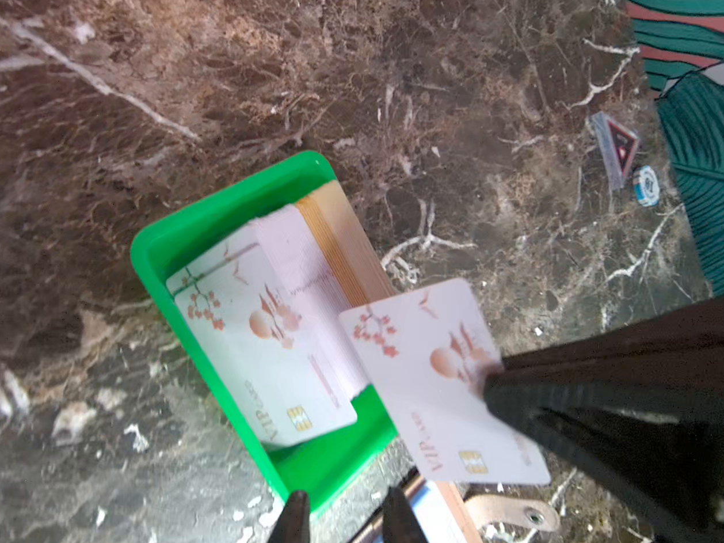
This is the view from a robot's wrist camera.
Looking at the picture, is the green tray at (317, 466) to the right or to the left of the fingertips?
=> left
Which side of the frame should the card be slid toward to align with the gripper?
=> left
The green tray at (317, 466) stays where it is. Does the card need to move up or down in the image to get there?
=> down
